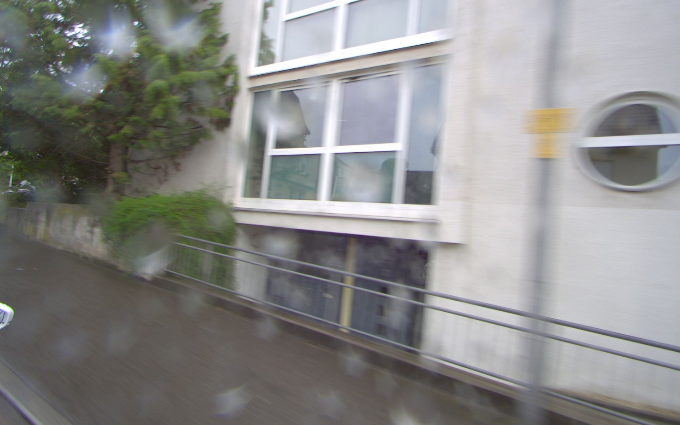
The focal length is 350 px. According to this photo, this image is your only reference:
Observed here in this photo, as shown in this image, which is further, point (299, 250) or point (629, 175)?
point (299, 250)

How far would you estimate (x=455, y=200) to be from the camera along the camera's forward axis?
522 cm

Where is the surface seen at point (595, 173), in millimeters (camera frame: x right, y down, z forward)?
(3336, -616, 4587)

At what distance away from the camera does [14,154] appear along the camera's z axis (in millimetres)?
10072

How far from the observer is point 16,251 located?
7272 millimetres

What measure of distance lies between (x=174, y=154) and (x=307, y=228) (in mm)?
3890

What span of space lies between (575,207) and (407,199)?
2.28 metres

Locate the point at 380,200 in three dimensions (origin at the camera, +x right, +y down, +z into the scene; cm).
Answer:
(66, -34, 585)

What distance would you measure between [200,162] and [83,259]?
3117 mm

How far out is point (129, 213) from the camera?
6.19 metres

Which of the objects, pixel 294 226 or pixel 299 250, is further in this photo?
pixel 299 250

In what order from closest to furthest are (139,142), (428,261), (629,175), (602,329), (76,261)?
(602,329) < (629,175) < (76,261) < (139,142) < (428,261)

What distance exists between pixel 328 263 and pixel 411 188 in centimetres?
404

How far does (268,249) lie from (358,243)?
2.39 m

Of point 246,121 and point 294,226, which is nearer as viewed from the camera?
point 294,226

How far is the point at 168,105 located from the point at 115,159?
3692mm

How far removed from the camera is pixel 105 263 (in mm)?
6790

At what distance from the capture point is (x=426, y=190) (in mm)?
5579

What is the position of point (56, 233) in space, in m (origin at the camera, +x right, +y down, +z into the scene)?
(-6.68, 0.26, 8.20)

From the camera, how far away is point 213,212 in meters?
6.69

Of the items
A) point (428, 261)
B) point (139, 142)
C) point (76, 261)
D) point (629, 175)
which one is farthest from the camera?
point (428, 261)

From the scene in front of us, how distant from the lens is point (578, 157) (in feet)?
15.2

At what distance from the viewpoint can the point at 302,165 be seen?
21.9 ft
